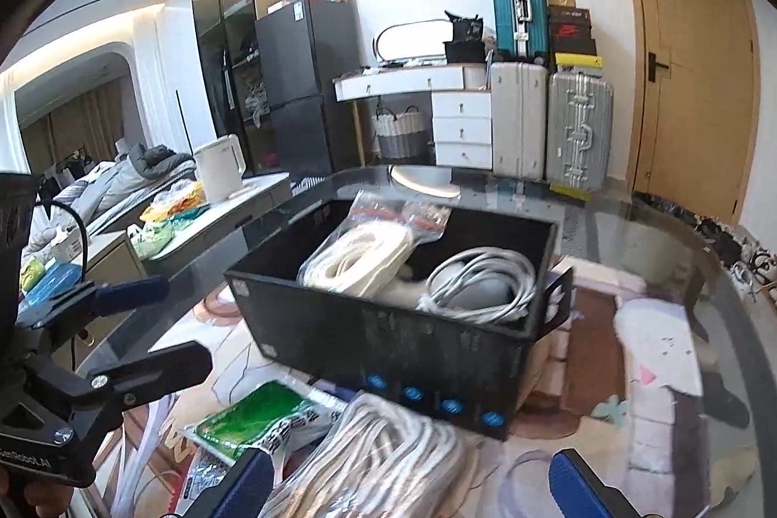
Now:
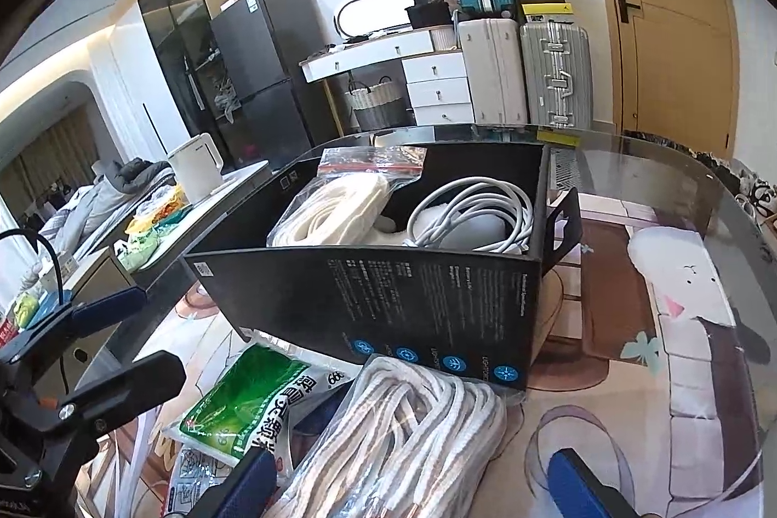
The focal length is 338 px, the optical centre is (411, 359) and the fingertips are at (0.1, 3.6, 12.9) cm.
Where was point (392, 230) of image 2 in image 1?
[410, 278]
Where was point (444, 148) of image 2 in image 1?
[467, 213]
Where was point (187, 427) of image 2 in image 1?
[201, 432]
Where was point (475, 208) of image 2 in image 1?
[486, 271]
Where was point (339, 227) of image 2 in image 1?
[367, 274]
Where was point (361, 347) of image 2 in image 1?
[375, 381]
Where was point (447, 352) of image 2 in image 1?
[448, 396]
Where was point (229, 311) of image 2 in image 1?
[256, 330]
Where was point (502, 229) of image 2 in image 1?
[506, 294]
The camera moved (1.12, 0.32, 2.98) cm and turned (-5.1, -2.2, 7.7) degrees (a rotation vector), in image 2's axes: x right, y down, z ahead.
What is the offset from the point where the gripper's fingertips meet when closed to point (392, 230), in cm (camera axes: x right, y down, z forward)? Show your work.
Same point in image 1: (410, 278)
Lens distortion: small
Without the rotation = (410, 278) rotated by (5.1, 2.2, -7.7) degrees = (410, 246)
Parallax in x = 410 - 392 = 18 px
Pixels from centre = 410 - 411 = -1 px
Depth = (focal length · move right - pixels from centre · move ahead) / parallax = (338 · 1.12 - (-1) · 2.98) / 18 = (378.56 - (-2.98)) / 18 = 381.54 / 18 = 21.2 cm
Right of the camera ≈ -1.2 cm
Down from the camera ≈ -8.5 cm
From the fingertips = (right, down, depth) - fingertips = (-1.2, -8.5, 21.2) - (0.1, 3.6, 12.9) = (-1.3, -12.1, 8.3) cm
Between the fingers? no
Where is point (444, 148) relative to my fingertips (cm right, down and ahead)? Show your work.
Same point in image 1: (467, 213)
Lens distortion: too large to triangulate
Estimated depth ≈ 17.9 cm
Right of the camera ≈ 2.1 cm
Down from the camera ≈ -13.0 cm
From the fingertips = (right, down, depth) - fingertips = (2.1, -13.0, 17.9) - (0.1, 3.6, 12.9) = (2.0, -16.6, 5.0) cm
Between the fingers? no
